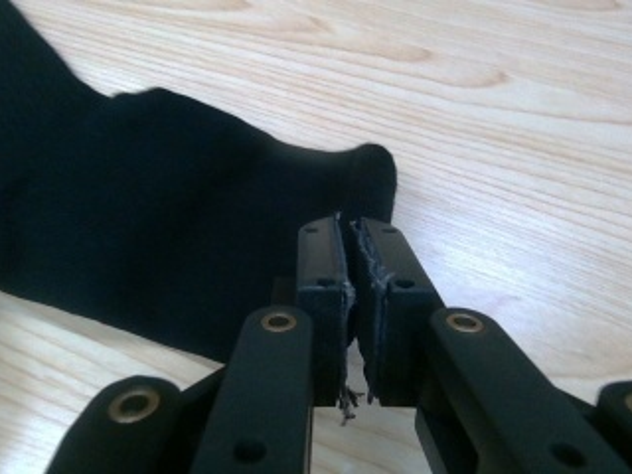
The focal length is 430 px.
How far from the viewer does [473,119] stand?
7.00 inches

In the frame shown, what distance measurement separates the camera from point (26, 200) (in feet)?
0.466

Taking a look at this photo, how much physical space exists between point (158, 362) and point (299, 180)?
0.252ft

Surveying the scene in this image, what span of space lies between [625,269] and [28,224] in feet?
0.680

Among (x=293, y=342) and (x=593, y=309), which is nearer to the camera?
(x=293, y=342)

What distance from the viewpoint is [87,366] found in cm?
13.1

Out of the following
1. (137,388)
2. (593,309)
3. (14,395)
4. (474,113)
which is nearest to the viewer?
(137,388)

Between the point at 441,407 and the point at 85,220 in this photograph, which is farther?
the point at 85,220

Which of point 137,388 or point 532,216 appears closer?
point 137,388

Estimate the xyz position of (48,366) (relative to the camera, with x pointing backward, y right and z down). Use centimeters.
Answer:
(-13.0, -8.3, 4.0)

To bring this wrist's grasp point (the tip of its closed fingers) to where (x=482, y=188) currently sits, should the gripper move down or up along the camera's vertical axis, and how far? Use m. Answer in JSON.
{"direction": "up", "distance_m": 0.025}

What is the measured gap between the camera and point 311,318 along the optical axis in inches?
3.09

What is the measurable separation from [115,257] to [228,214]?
0.127ft

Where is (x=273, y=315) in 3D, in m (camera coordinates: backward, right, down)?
(-0.074, -0.007, 0.013)

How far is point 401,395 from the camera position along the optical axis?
3.22 inches

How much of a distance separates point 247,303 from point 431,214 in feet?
0.249

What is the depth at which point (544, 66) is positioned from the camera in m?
0.191

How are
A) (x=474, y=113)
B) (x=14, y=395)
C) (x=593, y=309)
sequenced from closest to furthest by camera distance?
(x=14, y=395) < (x=593, y=309) < (x=474, y=113)

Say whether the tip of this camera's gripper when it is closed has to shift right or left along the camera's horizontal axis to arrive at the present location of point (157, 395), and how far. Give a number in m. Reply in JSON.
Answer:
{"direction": "left", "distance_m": 0.027}

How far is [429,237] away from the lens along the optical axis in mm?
156

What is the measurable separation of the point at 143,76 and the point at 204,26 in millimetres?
36

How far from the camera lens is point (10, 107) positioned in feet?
0.527

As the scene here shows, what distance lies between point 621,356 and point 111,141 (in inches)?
7.65

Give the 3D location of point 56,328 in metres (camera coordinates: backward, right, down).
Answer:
(-0.134, -0.083, 0.029)

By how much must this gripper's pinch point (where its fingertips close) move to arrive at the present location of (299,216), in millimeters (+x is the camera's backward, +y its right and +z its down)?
(-35, -11, -14)

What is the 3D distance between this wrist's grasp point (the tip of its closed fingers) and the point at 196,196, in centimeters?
6.2

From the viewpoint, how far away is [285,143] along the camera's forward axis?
0.167 metres
